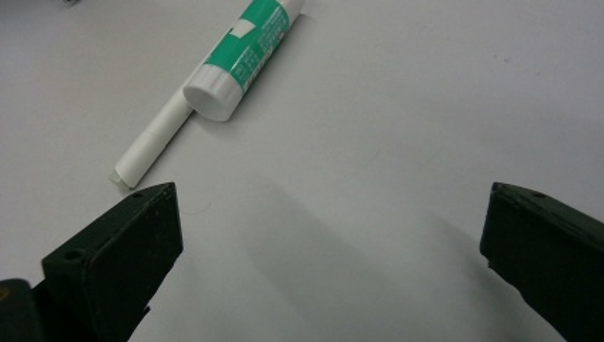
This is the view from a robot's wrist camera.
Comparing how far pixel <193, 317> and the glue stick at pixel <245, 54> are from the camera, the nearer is pixel <193, 317>.
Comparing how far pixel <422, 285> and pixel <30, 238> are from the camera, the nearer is pixel <422, 285>.
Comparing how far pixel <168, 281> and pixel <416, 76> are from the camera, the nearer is pixel <168, 281>.
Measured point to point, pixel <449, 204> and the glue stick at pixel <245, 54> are 0.116 m apart.
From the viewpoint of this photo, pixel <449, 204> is 0.117 m away.
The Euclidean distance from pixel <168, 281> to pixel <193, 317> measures 0.018 m.
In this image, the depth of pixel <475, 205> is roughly 0.115 m.
